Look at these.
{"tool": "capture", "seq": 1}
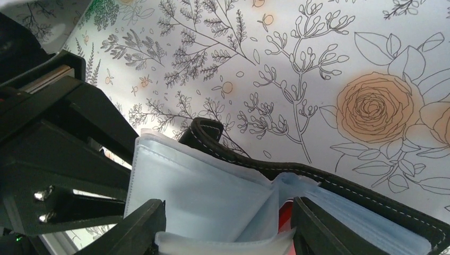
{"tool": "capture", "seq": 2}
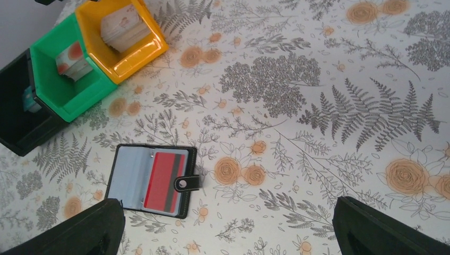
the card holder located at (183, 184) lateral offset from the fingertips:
left 6 cm
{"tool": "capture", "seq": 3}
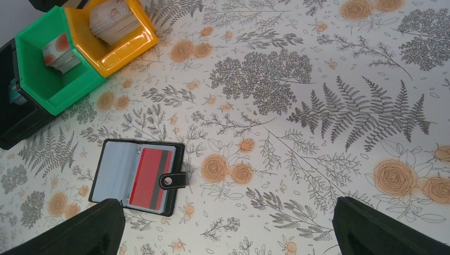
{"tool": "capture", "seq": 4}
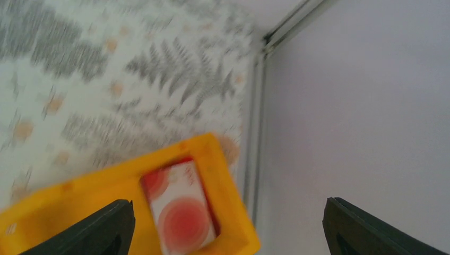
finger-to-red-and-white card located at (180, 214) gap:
15 cm
